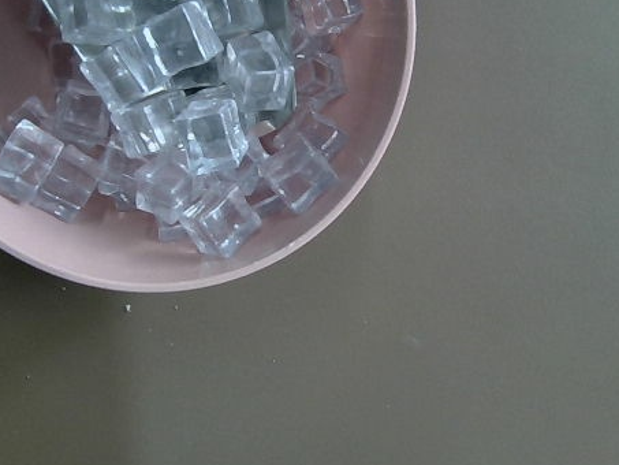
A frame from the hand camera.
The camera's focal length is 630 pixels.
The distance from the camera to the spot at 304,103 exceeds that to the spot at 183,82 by 1.9 inches.
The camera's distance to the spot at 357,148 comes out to 10.4 inches.
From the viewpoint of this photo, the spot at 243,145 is 9.9 inches away.
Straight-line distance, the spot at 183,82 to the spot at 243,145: 1.3 inches.
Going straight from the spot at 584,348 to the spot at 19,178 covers 12.4 inches.
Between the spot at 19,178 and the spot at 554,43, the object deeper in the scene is the spot at 554,43.
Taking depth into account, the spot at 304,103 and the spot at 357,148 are 1.7 inches apart.
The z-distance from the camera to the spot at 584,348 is 14.7 inches.
